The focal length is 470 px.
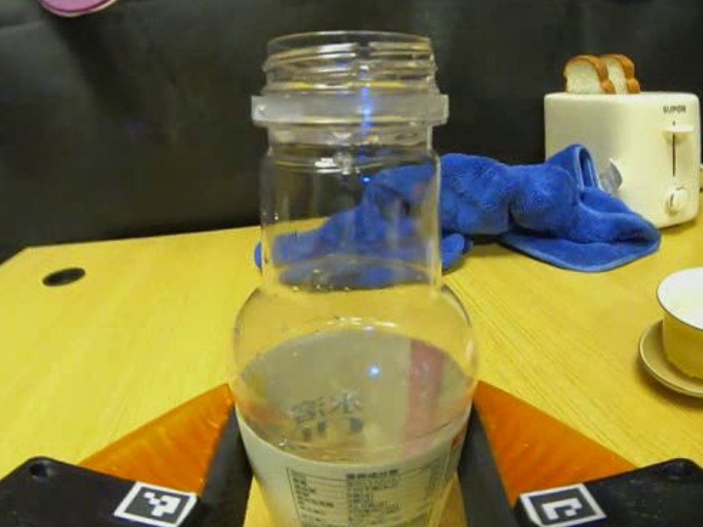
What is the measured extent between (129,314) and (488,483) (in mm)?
356

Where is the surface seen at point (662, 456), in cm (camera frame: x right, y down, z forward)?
(13.9, 10.9, 15.8)

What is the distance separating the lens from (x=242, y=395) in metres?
0.101

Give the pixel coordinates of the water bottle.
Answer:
[351, 338]

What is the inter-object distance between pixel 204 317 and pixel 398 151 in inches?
12.42

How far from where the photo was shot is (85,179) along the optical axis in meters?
0.519

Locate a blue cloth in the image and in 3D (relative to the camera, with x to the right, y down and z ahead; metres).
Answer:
[533,206], at (0.162, -0.053, 0.382)

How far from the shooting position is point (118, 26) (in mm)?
420

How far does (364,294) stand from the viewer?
9.2 centimetres

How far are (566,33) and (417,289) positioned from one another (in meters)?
0.603

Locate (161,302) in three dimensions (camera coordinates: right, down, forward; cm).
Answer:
(-17.1, 4.5, 38.9)

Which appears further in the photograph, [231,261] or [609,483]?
[231,261]

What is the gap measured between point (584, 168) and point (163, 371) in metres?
0.452

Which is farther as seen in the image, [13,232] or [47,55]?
[13,232]

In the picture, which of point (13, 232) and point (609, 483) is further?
point (13, 232)

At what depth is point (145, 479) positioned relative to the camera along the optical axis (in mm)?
86

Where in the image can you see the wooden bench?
[15,365]

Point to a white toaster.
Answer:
[623, 151]

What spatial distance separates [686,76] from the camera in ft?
1.761

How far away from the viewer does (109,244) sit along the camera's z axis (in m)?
0.562

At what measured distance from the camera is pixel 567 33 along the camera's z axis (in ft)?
1.634
